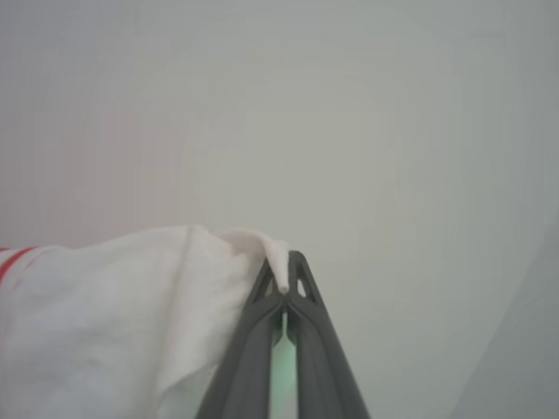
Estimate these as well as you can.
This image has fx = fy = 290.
So how far away from us is the spot at pixel (462,57) in this picture, in mm?

282 mm

So how far away from us is the spot at pixel (407,300) in this picture, in mm?

253 mm

So how far away from us is the spot at pixel (175,102) in this picture, in mm?

257 mm

So how far away from us is the spot at pixel (296,27) in this picture, in mm?

264 mm

So how far away from us is the spot at pixel (418,95) in this picture, in mm?

274 mm

So how far away from us is the spot at pixel (498,77) in this picture, in mm?

293 mm

Quick one: depth of the spot at pixel (222,121), in mm?

258 mm

